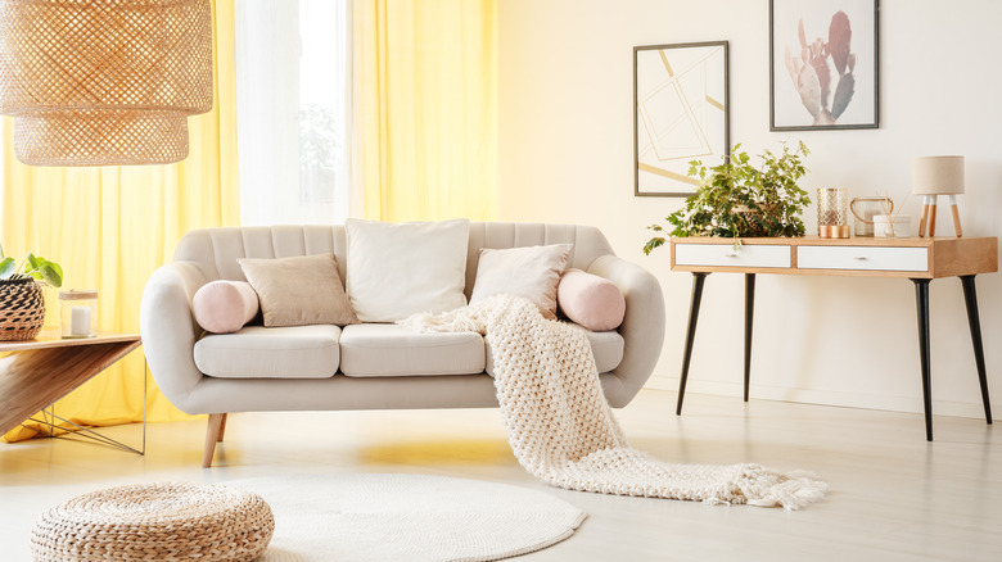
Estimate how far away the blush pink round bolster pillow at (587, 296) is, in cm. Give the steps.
Endpoints: (557, 300), (625, 300)
Actual size ≈ 22.4 cm
Size in the image = 625 - 557 = 68 px
Focal length ≈ 1090 px
Depth = focal length × actual size / size in the image = 1090 × 22.4 / 68 = 359.1 cm
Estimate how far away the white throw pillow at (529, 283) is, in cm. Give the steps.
Endpoints: (477, 267), (567, 267)
Actual size ≈ 32.1 cm
Size in the image = 567 - 477 = 90 px
Depth = focal length × actual size / size in the image = 1090 × 32.1 / 90 = 388.8 cm
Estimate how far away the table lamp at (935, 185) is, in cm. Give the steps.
Endpoints: (933, 155), (933, 237)
Actual size ≈ 30.4 cm
Size in the image = 237 - 155 = 82 px
Depth = focal length × actual size / size in the image = 1090 × 30.4 / 82 = 404.1 cm
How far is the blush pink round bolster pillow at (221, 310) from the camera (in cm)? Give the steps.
Endpoints: (192, 306), (259, 306)
Actual size ≈ 21.0 cm
Size in the image = 259 - 192 = 67 px
Depth = focal length × actual size / size in the image = 1090 × 21.0 / 67 = 341.6 cm
